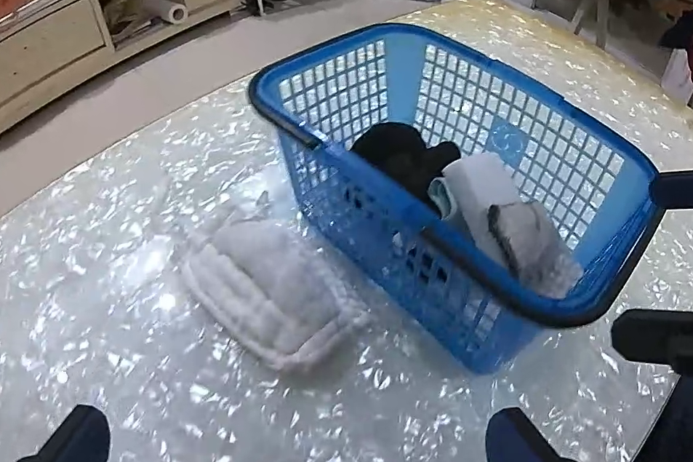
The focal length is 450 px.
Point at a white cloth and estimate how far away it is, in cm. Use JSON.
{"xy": [269, 287], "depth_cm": 32.7}
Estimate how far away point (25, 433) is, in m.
0.296
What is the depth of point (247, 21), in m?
1.576
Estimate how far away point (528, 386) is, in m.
0.284
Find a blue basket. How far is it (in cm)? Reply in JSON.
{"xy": [329, 93], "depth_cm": 33.5}
